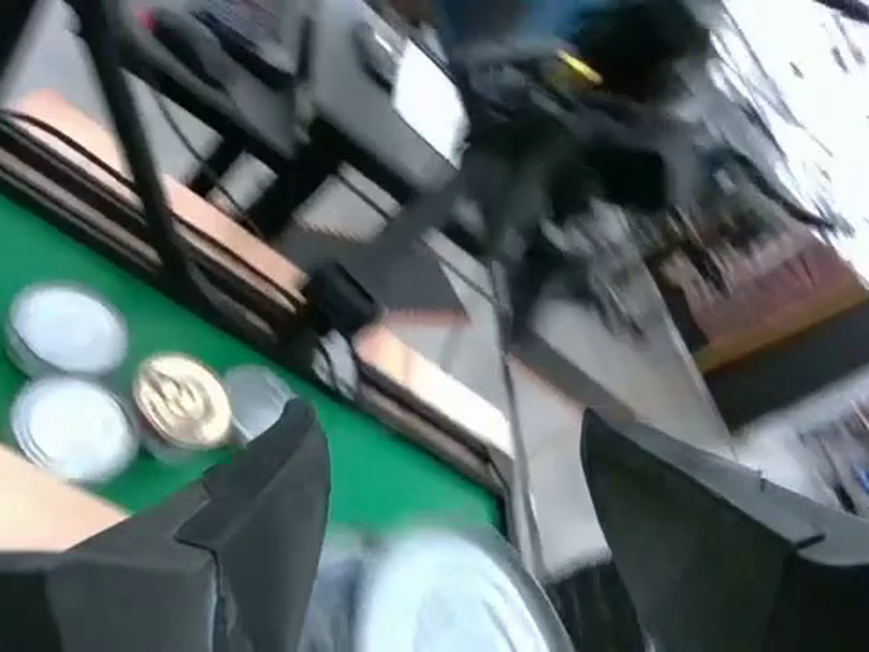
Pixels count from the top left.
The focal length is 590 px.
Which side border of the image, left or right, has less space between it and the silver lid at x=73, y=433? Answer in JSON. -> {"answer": "left"}
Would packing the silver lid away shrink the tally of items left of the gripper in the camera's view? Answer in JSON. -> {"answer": "yes"}
